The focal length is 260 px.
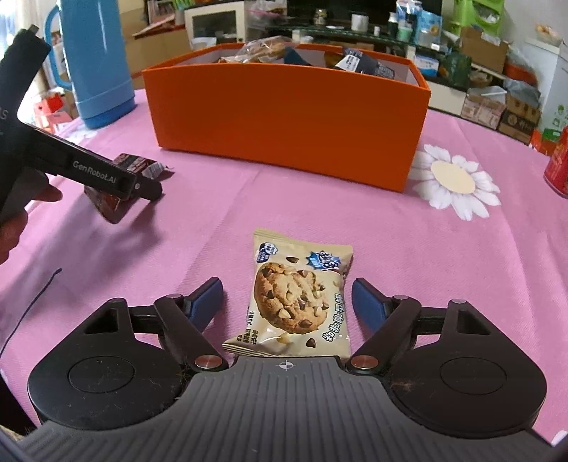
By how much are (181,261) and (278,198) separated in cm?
9.8

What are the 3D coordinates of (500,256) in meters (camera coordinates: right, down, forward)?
(0.188, 0.028, 0.181)

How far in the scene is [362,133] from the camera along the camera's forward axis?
20.7 centimetres

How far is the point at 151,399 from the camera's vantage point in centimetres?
4.1

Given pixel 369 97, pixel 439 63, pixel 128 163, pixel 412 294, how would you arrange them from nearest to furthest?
pixel 412 294 → pixel 369 97 → pixel 128 163 → pixel 439 63

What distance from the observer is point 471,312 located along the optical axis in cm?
7.2

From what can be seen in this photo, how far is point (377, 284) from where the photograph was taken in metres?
0.17

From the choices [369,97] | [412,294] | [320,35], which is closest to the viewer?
[412,294]

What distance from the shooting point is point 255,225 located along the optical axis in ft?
0.67

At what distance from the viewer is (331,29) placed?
123.5cm

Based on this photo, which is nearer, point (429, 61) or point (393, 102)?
point (393, 102)

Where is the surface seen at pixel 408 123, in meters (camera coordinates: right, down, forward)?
(0.095, -0.081, 0.187)

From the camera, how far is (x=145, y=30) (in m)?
1.33

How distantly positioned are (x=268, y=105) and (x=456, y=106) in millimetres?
1511

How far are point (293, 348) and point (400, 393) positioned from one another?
8.2 centimetres

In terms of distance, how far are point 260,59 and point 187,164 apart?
139 mm

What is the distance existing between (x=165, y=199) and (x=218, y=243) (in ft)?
0.27

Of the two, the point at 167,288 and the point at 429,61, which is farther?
the point at 429,61

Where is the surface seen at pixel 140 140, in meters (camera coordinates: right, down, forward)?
(-0.214, -0.121, 0.322)

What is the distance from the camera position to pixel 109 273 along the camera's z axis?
6.64 inches

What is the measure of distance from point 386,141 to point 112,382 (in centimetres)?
22.9

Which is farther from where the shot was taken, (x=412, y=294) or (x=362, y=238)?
(x=362, y=238)

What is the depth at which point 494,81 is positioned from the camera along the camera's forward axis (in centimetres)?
107.0
